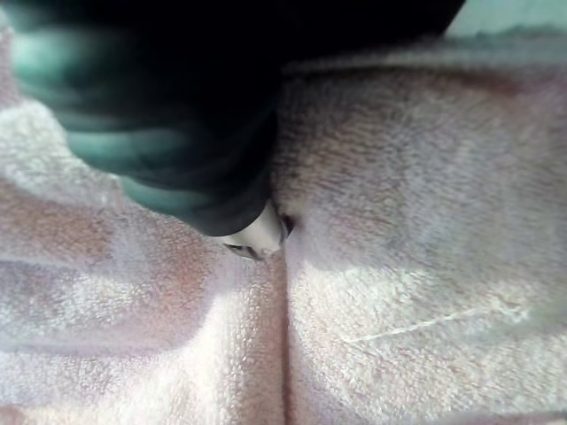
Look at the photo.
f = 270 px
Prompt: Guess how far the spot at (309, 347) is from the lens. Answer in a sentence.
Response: The depth of the spot at (309, 347) is 3.9 inches.

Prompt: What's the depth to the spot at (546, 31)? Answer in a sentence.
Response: The camera sees the spot at (546, 31) at a depth of 3.7 inches.

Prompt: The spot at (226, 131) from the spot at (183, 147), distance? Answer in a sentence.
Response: The Euclidean distance from the spot at (226, 131) to the spot at (183, 147) measures 0.4 inches.

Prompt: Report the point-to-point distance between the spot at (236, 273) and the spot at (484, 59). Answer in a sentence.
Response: Measured point to point, the spot at (236, 273) and the spot at (484, 59) are 4.7 inches apart.

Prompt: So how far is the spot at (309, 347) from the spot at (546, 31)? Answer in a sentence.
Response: The actual distance between the spot at (309, 347) and the spot at (546, 31) is close to 5.7 inches.

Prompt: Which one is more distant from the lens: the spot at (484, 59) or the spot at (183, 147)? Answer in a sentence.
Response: Measured from the camera, the farther of the spot at (484, 59) and the spot at (183, 147) is the spot at (484, 59).

